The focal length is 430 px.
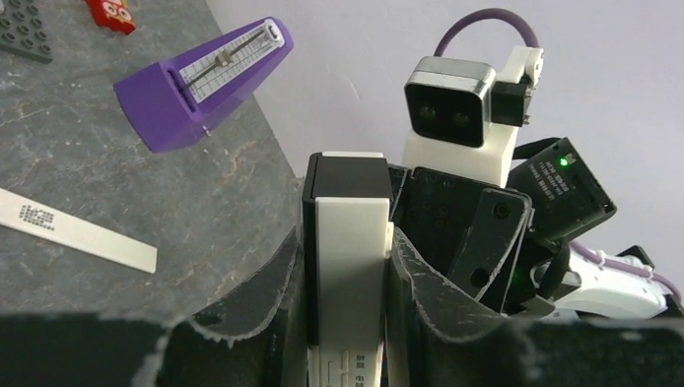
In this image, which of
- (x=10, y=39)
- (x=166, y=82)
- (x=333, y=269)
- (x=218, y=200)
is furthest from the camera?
(x=218, y=200)

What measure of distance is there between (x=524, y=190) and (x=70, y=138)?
0.411m

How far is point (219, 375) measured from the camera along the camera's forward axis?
0.049m

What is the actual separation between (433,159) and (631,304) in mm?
330

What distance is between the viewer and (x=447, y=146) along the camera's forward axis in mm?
234

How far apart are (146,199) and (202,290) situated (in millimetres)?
116

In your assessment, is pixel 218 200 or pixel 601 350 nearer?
pixel 601 350

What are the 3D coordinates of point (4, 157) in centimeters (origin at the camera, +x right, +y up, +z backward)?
(-27.6, 3.0, -35.2)

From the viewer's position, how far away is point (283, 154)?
812 millimetres

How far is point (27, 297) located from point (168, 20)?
0.500 meters

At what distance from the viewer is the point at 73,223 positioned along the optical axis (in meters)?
0.374

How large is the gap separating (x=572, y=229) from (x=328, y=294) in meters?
0.215

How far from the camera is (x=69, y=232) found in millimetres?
367

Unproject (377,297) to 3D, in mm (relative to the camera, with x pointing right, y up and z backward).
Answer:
(10, -29, -120)

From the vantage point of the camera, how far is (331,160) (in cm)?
12.4

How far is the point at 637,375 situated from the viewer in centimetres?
3.1

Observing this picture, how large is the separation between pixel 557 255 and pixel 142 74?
0.465 meters

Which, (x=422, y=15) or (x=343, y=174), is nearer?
(x=343, y=174)

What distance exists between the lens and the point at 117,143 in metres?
0.465

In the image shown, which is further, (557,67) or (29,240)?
(557,67)

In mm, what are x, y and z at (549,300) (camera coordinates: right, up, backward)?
(160, -82, -322)

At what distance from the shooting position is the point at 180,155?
0.550m

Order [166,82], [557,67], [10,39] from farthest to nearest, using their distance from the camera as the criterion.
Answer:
[557,67] > [166,82] > [10,39]
